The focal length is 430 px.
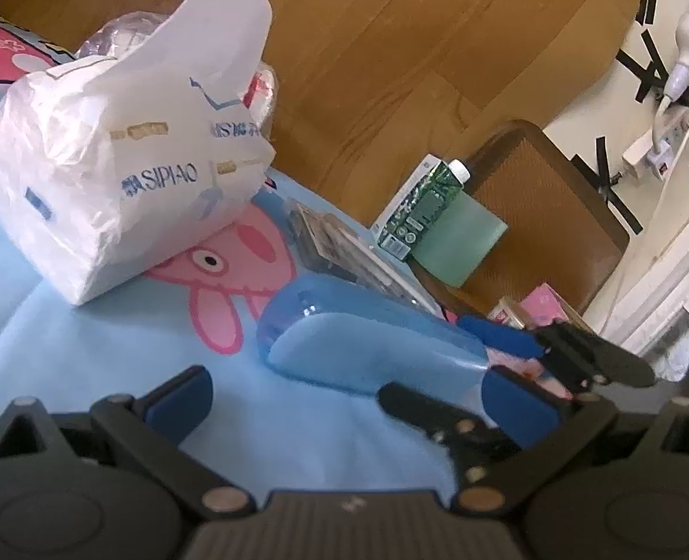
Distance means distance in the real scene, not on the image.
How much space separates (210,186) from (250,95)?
196 millimetres

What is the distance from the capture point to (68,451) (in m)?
0.067

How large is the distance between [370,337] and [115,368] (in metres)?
0.110

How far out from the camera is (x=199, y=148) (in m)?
0.186

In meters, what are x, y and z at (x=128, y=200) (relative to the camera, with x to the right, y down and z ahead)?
(-0.077, -0.027, 0.138)

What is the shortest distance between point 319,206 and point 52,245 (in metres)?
0.324

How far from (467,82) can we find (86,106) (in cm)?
45.7

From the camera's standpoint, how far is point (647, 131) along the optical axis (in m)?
0.508

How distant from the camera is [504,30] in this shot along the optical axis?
42.7cm

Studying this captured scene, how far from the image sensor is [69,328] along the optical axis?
13.5 cm

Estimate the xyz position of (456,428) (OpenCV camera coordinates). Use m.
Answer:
(0.048, 0.065, 0.175)

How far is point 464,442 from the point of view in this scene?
0.560 feet

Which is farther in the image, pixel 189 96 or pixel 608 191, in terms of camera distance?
pixel 608 191

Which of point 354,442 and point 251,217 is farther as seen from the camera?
point 251,217

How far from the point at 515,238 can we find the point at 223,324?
1.597 feet

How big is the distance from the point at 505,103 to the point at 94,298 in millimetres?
507

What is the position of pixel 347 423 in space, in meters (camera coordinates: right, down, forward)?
(0.001, 0.070, 0.202)

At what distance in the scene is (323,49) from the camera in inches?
17.05

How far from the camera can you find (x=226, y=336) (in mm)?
194

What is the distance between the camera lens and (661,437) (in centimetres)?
6.8

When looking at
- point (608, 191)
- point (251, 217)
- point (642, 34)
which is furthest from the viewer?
point (608, 191)

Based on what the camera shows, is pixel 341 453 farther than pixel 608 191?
No

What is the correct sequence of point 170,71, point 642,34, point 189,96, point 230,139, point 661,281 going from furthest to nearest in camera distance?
point 661,281, point 642,34, point 230,139, point 189,96, point 170,71
